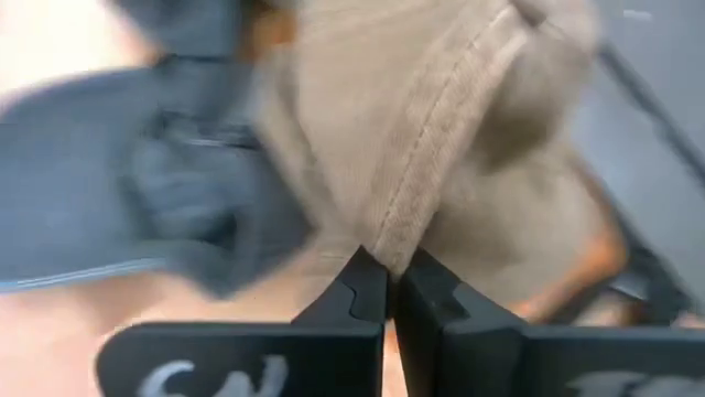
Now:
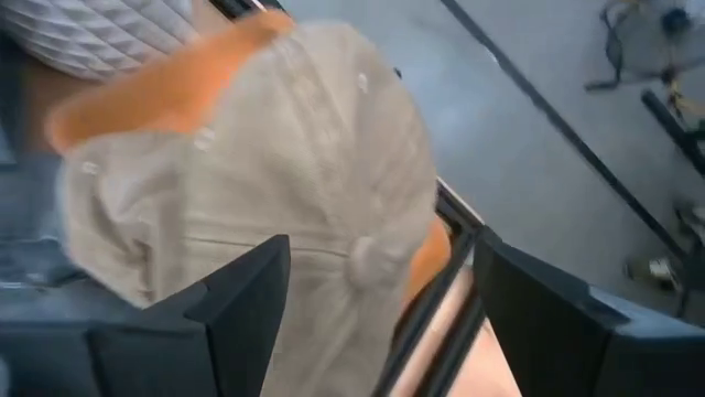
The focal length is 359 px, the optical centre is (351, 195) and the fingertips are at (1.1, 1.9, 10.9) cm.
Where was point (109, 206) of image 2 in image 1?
[298, 106]
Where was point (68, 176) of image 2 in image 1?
[275, 82]
